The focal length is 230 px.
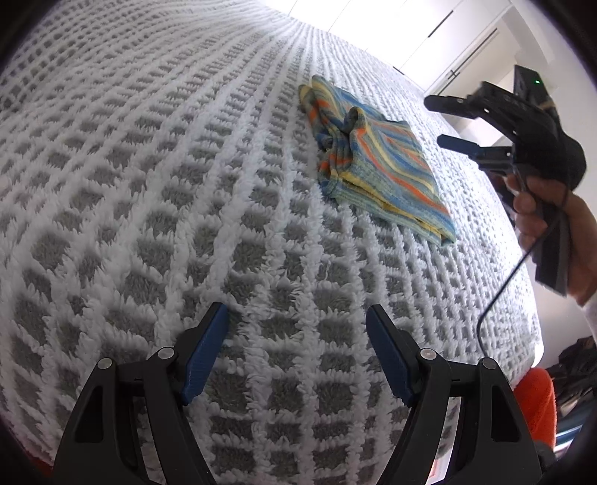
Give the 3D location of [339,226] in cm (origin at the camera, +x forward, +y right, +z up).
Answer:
(17.9, 3.3, 1.6)

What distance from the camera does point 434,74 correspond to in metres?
1.410

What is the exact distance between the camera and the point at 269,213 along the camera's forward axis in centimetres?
14.9

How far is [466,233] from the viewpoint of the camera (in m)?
0.328

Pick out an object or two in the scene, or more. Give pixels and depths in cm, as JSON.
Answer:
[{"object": "small striped garment", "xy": [377, 164], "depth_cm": 19.6}]

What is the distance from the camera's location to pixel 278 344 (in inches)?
4.30

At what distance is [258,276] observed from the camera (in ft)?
0.405

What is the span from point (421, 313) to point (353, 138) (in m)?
0.169

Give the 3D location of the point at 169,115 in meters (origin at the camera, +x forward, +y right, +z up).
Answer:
(0.152, -0.112, 0.115)

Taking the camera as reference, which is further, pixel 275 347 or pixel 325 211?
pixel 325 211

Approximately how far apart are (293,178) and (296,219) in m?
0.041

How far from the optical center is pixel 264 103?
0.736 feet

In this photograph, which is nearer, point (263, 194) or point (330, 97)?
point (263, 194)

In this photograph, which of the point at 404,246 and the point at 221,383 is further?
the point at 404,246

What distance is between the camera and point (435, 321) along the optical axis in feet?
0.579

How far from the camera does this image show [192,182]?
13.4 cm

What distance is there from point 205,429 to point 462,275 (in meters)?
0.317

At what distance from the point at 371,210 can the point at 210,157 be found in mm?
146
